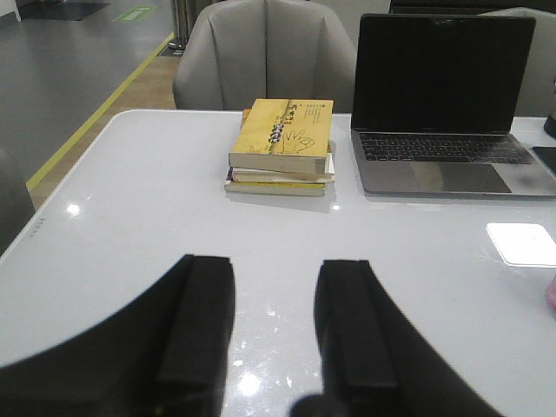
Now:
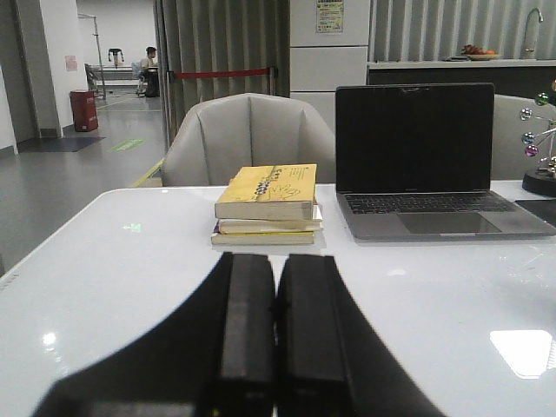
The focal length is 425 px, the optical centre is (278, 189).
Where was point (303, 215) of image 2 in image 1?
[316, 169]
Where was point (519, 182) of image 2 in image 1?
[543, 120]
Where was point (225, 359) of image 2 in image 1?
on the gripper
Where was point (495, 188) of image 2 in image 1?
[515, 129]
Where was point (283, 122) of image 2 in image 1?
[301, 32]
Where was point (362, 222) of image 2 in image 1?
[374, 172]
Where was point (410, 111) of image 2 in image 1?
[439, 45]
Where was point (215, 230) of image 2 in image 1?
[229, 177]
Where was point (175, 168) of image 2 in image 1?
[188, 83]
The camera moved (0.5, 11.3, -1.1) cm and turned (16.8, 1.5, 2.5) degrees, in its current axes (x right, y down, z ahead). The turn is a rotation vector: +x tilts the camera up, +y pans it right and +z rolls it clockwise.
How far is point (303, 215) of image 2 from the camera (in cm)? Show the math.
In image 1: (316, 169)
Lens distortion: small
Without the rotation = (316, 169) rotated by (-16.8, -1.5, -2.5) degrees = (308, 294)
Disparity in y = 294 − 215 = 79 px
Pixels from centre = 294 − 189 = 105 px
Depth = (focal length × move down − pixels from centre × move ahead) / disparity = (425 × 11.3 − 105 × (-1.1)) / 79 = (4802.5 − (-115.5)) / 79 = 4918 / 79 = 62.3 cm
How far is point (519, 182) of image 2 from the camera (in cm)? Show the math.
In image 1: (543, 120)
Lens distortion: small
Without the rotation = (543, 120) rotated by (-16.8, -1.5, -2.5) degrees = (525, 235)
Disparity in y = 235 − 182 = 53 px
Pixels from centre = 235 − 189 = 46 px
Depth = (focal length × move down − pixels from centre × move ahead) / disparity = (425 × 11.3 − 46 × (-1.1)) / 53 = (4802.5 − (-50.6)) / 53 = 4853.1 / 53 = 91.6 cm
